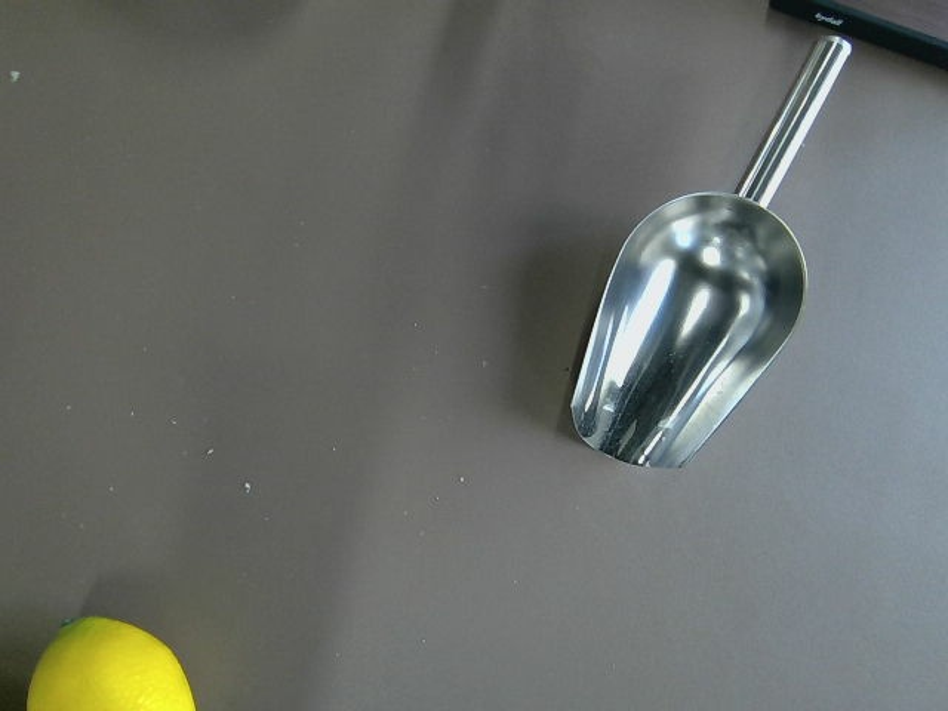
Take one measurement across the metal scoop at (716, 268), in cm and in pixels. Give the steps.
True size ≈ 23.5 cm
Opposite edges: (622, 459), (832, 38)
Size in pixels = √((832 − 622)² + (459 − 38)²) = 470 px
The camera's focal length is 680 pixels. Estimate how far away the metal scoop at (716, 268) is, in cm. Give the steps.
Depth = focal length × true size ÷ size in pixels = 680 × 23.5 ÷ 470 = 34.0 cm
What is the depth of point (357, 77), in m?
0.382
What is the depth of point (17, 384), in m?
0.359
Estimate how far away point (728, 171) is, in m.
0.391
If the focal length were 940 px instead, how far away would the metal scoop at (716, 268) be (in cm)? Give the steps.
Depth = focal length × true size ÷ size in pixels = 940 × 23.5 ÷ 470 = 47.0 cm
